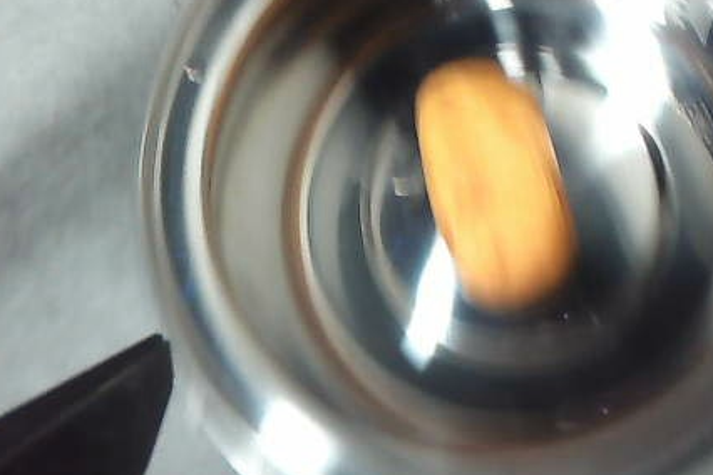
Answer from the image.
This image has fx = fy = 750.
Okay, and how long is the potato in cm? Number only.
Answer:
9.9
The potato width in cm? Number only.
Answer:
4.8
Along the viewing direction, how far away is the potato in cm? Number only.
Answer:
27.1
